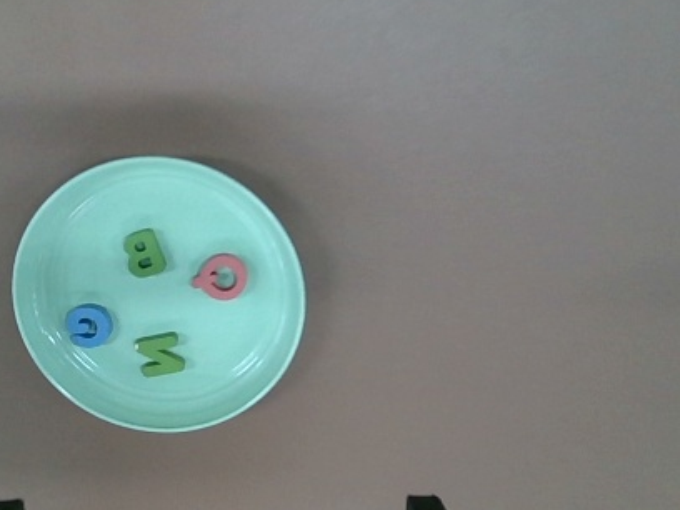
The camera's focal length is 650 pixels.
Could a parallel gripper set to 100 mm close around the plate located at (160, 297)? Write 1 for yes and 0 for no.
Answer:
0
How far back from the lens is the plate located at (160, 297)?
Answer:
0.457 m
